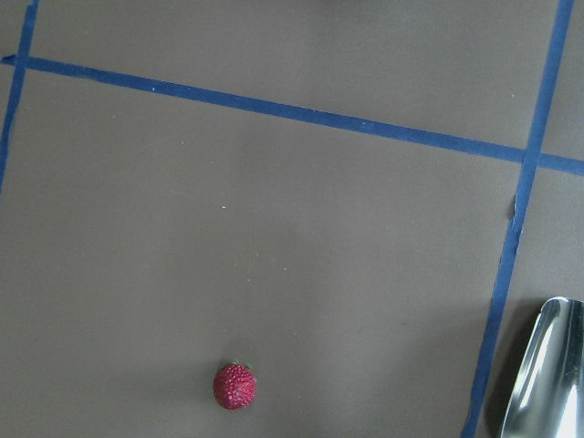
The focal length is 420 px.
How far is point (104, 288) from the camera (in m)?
0.33
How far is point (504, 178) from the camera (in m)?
0.30
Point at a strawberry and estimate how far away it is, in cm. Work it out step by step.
Location: (234, 383)
Opposite edges: (213, 386), (255, 386)
Apparent span = 255 − 213 = 42 px
Real span ≈ 2.9 cm
Depth = focal length × real span ÷ apparent span = 420 × 2.9 ÷ 42 = 29.0 cm
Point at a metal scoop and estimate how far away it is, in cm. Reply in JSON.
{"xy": [546, 403], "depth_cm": 28.5}
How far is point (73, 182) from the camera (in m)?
0.33
